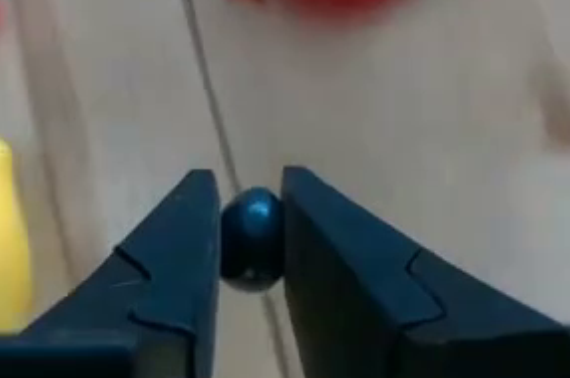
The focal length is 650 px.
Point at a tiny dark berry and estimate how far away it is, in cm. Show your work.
Position in the image: (250, 239)
Opposite edges: (252, 188), (252, 291)
Span in pixels = 291 - 188 = 103 px
Actual span ≈ 1.7 cm
Distance = focal length · actual span / span in pixels = 650 · 1.7 / 103 = 10.7 cm
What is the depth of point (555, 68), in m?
0.162
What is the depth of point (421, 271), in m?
0.069
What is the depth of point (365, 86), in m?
0.162
